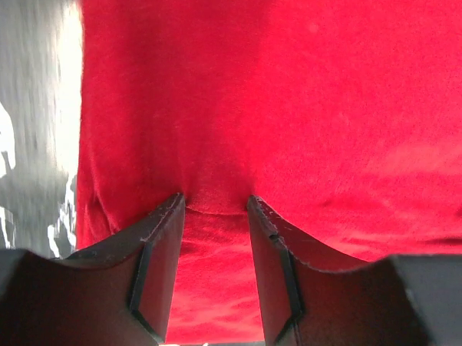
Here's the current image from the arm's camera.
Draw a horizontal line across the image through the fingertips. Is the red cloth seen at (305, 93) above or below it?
In the image, the red cloth seen at (305, 93) is above the fingertips.
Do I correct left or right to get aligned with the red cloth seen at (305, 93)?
The answer is right.
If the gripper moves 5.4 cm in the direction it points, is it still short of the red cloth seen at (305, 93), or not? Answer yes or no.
no
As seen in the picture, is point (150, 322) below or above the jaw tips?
Point (150, 322) appears below the jaw tips in the picture.
